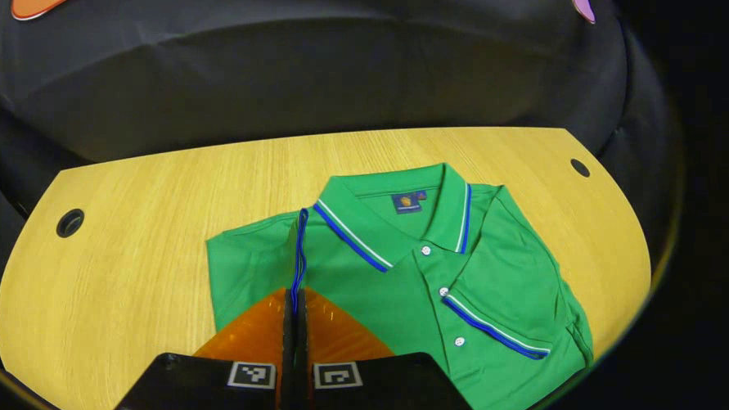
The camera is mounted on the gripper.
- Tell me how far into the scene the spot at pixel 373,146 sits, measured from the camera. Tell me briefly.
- The camera is 35.0 cm from the spot at pixel 373,146.
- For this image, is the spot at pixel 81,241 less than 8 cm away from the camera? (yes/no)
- no
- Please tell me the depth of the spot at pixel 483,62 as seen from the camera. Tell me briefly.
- Close to 32.3 cm.
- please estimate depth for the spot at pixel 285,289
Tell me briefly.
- Around 14.0 cm.
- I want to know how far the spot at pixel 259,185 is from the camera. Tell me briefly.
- Approximately 27.4 cm.
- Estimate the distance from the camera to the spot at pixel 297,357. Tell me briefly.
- I'd say 8.1 cm.
